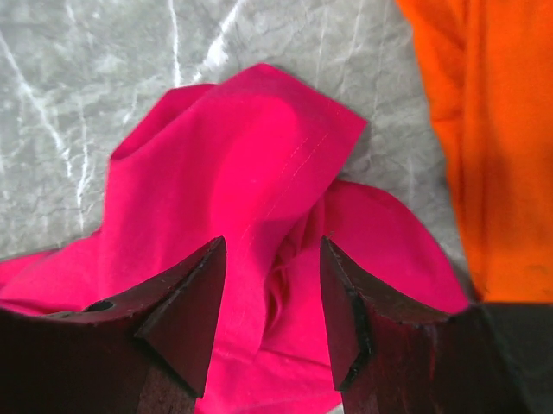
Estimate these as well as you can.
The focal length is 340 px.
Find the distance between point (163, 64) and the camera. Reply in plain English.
The photo places point (163, 64) at a depth of 0.206 metres.
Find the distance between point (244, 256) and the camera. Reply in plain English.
The photo places point (244, 256) at a depth of 0.180 metres.
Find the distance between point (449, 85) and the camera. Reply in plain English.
The photo places point (449, 85) at a depth of 0.158 metres.
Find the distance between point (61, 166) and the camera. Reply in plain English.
The photo places point (61, 166) at a depth of 0.251 metres.
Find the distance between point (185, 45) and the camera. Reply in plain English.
The photo places point (185, 45) at a depth of 0.199 metres.
